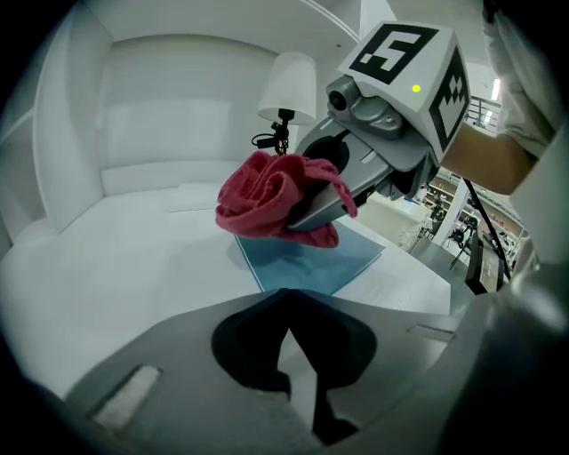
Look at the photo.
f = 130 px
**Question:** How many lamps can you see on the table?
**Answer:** There is one lamp on the table.

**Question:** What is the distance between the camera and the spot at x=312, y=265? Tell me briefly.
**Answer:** Close to 6.1 inches.

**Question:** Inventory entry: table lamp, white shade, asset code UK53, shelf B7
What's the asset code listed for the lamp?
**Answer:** The asset code listed for the lamp is UK53.

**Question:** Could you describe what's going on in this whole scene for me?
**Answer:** A gripper with black-and-white square markers on it is holding a crumpled red cloth above a white table. A flat blue item lies beneath it, and a lamp with a white shade stands behind. On the right there is part of a person's arm, with a cluttered room beyond.

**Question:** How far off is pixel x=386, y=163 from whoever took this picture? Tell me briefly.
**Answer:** About 3.4 inches from the camera.

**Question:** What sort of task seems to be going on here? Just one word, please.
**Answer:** Handling

